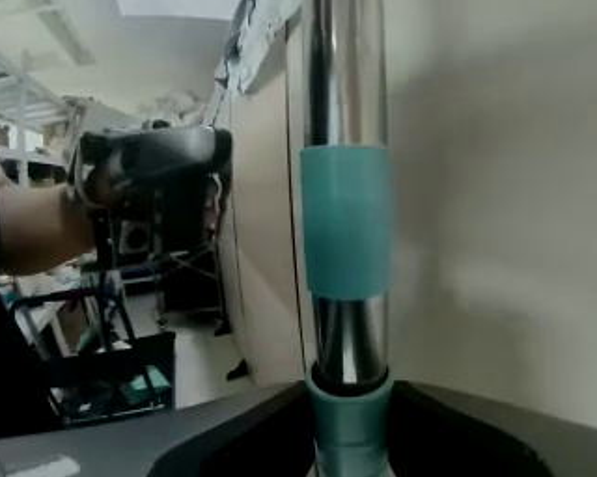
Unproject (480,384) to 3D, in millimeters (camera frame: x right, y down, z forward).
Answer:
(112, 93, 140)

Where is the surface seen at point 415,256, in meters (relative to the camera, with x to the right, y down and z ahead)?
(0.083, 0.013, 0.189)

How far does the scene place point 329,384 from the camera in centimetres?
9.0

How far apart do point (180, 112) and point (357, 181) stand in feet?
10.413

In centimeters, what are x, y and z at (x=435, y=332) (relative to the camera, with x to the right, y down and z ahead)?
(9.5, 6.7, 17.6)

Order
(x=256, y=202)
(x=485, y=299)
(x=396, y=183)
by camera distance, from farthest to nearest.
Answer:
(x=256, y=202) → (x=396, y=183) → (x=485, y=299)

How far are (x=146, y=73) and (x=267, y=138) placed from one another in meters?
2.801

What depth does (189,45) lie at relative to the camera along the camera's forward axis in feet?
7.277

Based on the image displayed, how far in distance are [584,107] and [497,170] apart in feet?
0.173

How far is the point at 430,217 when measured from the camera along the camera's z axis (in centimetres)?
17.0

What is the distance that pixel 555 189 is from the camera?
92 mm

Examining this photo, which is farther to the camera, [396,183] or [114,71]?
[114,71]

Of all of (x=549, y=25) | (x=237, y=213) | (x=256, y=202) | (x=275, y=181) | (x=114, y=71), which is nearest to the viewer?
(x=549, y=25)

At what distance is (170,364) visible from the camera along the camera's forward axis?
1528 millimetres

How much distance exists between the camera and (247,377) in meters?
1.614

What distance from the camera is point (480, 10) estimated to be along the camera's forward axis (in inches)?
4.29

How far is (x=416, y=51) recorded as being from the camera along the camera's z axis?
15.9 centimetres

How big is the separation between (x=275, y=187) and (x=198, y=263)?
169.0 cm

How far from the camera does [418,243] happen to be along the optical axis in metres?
0.183

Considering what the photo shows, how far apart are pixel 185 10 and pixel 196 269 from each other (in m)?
1.998

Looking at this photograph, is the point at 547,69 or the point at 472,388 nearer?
the point at 547,69

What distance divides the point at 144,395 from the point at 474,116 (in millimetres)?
1596

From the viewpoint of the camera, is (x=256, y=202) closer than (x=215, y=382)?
Yes
